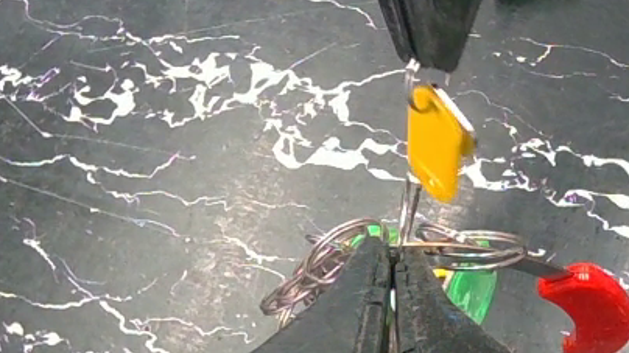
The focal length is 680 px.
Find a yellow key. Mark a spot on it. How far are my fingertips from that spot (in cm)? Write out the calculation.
Where the fingertips would meet: pixel (391, 253), depth ≈ 14.9 cm
Yellow key: pixel (439, 126), depth ≈ 19.5 cm
Ahead = object depth - fingertip depth = 19.5 - 14.9 = 4.6 cm
Right of the fingertips ≈ 1.3 cm
Down from the fingertips ≈ -3.1 cm
Straight-line distance = sqrt(ahead^2 + right^2 + down^2) = sqrt(4.6^2 + 1.3^2 + (-3.1)^2) = 5.7 cm
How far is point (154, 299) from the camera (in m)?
0.331
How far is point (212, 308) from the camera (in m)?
0.326
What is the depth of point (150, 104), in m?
0.384
